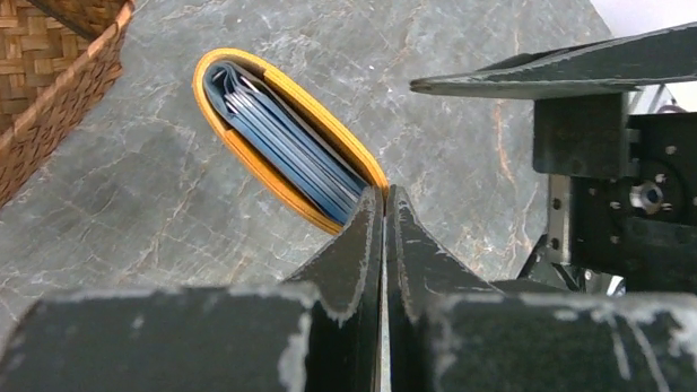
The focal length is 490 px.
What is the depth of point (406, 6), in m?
0.45
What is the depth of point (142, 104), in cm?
28.7
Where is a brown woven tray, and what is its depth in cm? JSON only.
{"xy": [19, 5], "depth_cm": 26.4}
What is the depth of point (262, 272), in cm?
29.7
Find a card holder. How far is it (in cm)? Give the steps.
Position in the image: (289, 140)
Edges: (249, 169), (316, 102)
Size in the image = √((316 - 249)² + (169 - 102)²) = 95 px
Real size ≈ 2.8 cm
Distance from the camera = focal length · real size / size in the image = 490 · 2.8 / 95 = 14.4 cm
